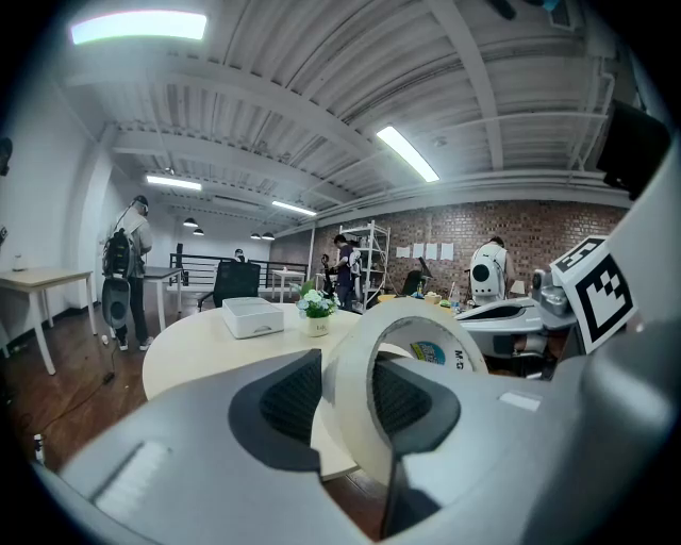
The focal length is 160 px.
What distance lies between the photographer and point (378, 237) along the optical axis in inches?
136.62

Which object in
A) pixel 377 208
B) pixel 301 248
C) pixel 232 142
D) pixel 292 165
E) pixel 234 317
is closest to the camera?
pixel 234 317

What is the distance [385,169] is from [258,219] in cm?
483.8

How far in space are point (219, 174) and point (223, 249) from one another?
2.789 m

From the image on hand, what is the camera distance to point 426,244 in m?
2.759

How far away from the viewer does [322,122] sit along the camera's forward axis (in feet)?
4.941

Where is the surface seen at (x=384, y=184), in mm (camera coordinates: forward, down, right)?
(3256, -1954, 994)

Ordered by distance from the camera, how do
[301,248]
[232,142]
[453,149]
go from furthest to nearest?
[301,248] → [232,142] → [453,149]

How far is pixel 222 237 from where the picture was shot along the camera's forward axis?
483.6cm

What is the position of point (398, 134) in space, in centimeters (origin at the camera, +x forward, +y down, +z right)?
(120.1, -131.3, 55.6)

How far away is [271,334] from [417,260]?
2924 millimetres

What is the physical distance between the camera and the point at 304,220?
5642 millimetres

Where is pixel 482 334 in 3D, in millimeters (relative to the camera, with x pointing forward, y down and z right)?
(115, 59, 133)

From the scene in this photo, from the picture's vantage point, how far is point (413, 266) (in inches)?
114.83

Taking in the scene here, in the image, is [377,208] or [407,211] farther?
[377,208]

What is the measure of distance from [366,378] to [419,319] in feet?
0.191

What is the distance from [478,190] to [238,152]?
164.85 inches

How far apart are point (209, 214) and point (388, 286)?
6.064 meters

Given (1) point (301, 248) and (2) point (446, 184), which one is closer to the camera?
(2) point (446, 184)

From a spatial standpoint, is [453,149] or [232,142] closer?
[453,149]

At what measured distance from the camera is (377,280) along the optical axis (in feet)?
11.071

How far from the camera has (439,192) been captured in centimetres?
245.4

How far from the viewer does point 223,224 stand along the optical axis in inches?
188.45
